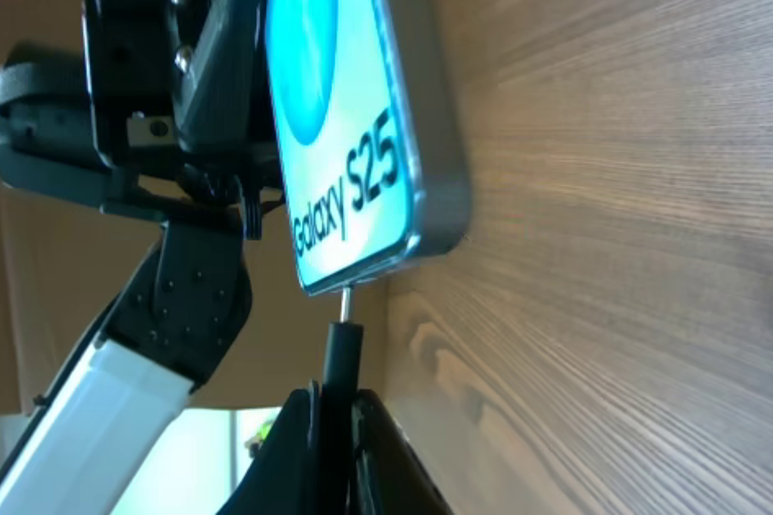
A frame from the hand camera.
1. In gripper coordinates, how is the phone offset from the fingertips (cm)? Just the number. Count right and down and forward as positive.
(0, -5, -1)
